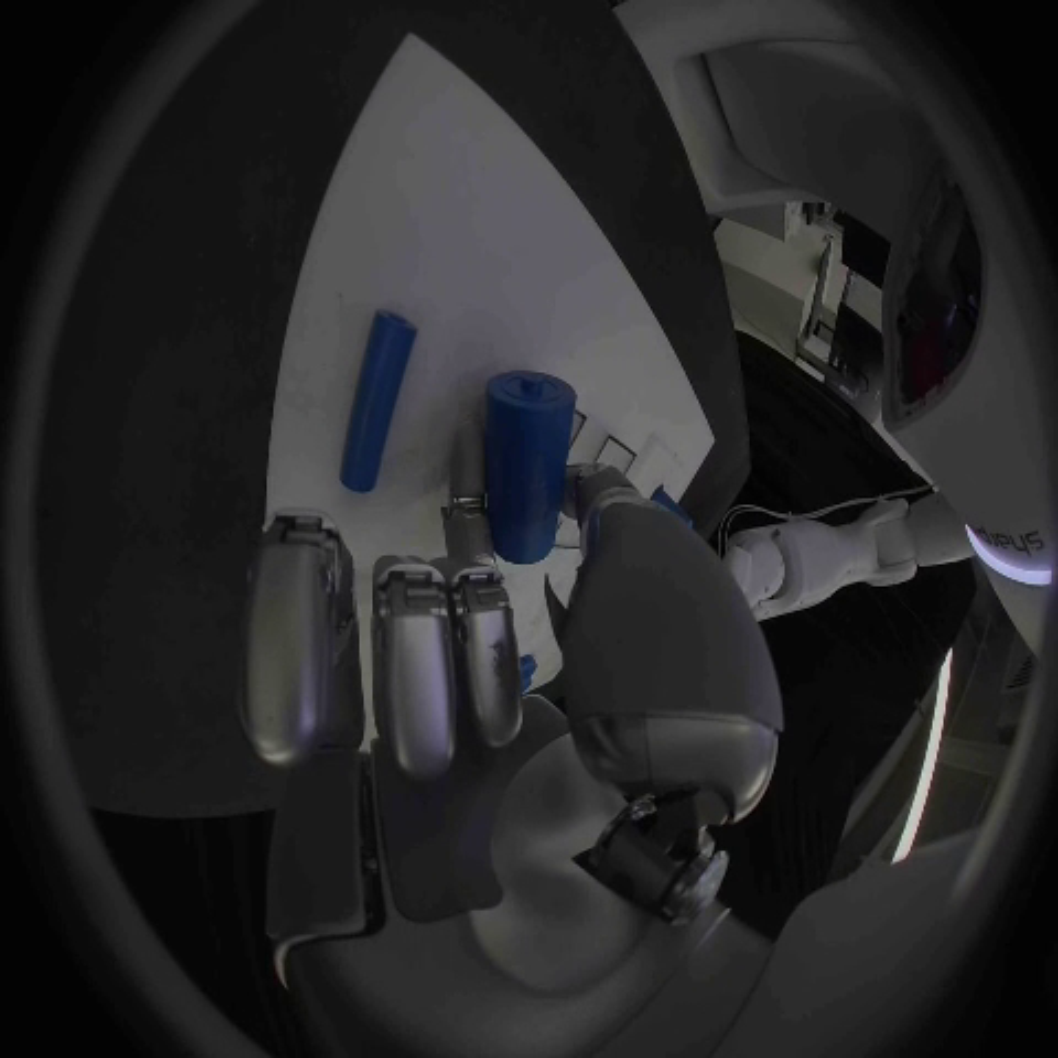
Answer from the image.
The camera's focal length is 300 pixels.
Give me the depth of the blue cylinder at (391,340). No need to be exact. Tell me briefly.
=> About 8 cm.
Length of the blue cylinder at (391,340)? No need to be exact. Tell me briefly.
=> Roughly 5 cm at its longest.
